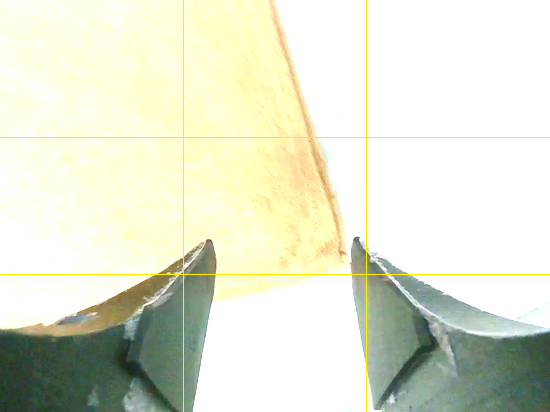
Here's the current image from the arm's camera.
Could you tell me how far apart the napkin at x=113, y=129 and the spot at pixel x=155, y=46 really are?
~4.8 cm
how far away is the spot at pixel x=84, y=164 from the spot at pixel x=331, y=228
~13.6 cm
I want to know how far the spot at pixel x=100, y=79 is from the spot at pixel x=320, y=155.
~11.9 cm
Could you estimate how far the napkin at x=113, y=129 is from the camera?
~19.6 cm
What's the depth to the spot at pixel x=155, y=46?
~18.4 cm
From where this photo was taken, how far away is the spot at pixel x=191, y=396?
~11.0 cm
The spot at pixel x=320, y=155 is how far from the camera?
~18.4 cm
